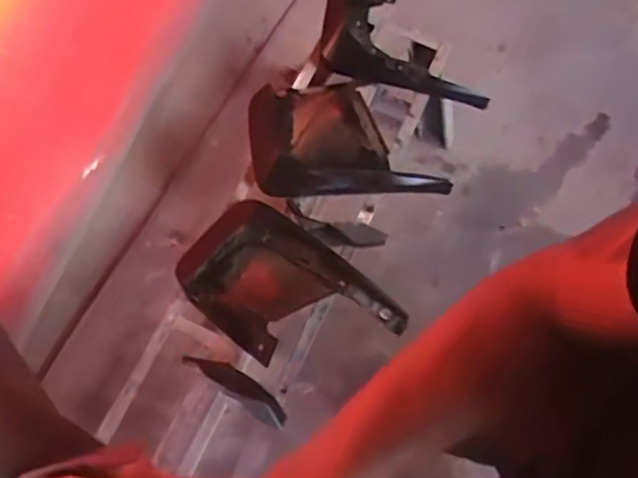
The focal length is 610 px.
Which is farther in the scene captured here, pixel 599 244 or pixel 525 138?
pixel 525 138

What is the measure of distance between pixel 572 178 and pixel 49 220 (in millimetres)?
1264

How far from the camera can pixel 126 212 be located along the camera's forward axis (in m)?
1.390

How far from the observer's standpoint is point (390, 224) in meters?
1.426

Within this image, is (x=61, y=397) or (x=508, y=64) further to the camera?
(x=508, y=64)

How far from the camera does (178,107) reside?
1.430 metres

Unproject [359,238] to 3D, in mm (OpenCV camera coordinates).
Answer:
(73, -1, 1108)

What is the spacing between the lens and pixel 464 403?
41.9 centimetres

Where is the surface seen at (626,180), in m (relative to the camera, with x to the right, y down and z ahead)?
(0.771, -0.147, 1.572)

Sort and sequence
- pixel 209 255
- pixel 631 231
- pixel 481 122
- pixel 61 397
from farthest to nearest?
1. pixel 481 122
2. pixel 61 397
3. pixel 209 255
4. pixel 631 231

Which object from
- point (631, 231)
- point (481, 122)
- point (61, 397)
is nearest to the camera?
point (631, 231)

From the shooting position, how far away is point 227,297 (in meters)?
1.044

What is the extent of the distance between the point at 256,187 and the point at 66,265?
0.523 m

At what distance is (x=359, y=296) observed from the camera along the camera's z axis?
1.120m

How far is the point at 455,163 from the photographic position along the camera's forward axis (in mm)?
1584

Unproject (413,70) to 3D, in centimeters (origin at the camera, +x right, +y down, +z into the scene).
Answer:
(18.8, -33.6, 122.7)

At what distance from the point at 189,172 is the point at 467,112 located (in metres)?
0.685

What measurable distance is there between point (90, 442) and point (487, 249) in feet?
3.647

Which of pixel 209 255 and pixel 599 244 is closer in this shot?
pixel 599 244

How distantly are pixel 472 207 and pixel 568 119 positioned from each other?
344mm

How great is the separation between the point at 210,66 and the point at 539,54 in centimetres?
81.7

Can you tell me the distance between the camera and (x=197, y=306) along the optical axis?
3.510 feet

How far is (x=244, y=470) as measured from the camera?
4.188 ft
